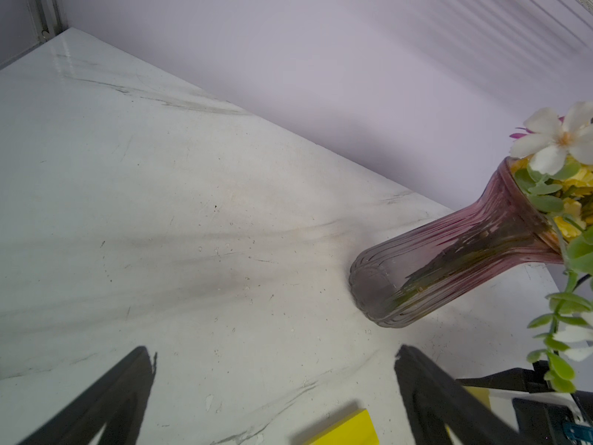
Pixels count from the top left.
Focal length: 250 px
### I need the actual distance from the spot at 305,399 to the spot at 137,415, not the on-screen one.
22.7 centimeters

### The spot at 385,346 closer than the spot at 462,101?
yep

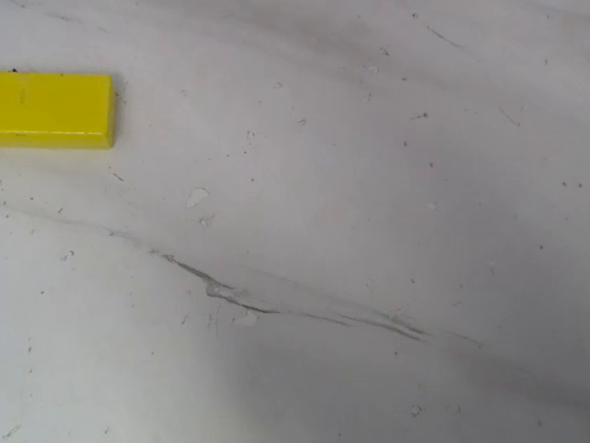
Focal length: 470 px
### I need the actual distance from the spot at 556,28 to the spot at 490,65, not the on-screen one.
4.4 centimeters

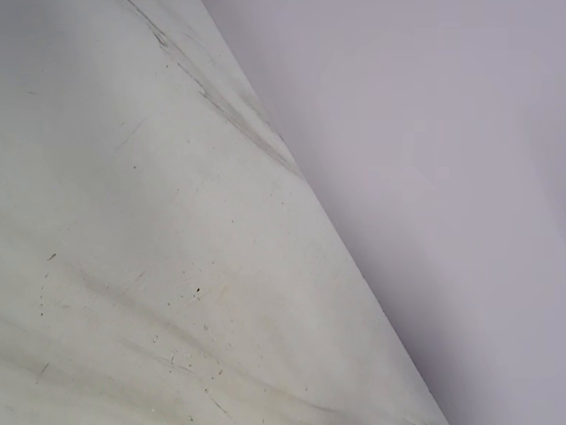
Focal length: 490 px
### I need the actual distance from the spot at 316,79 to the spot at 431,9, not the on-screen one.
11.8 centimeters

